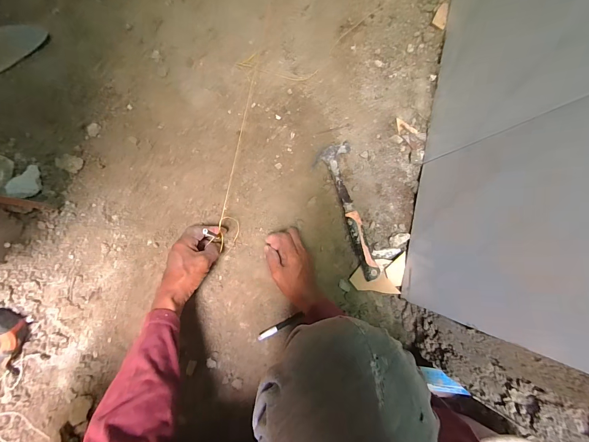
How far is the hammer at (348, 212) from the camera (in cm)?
59.8
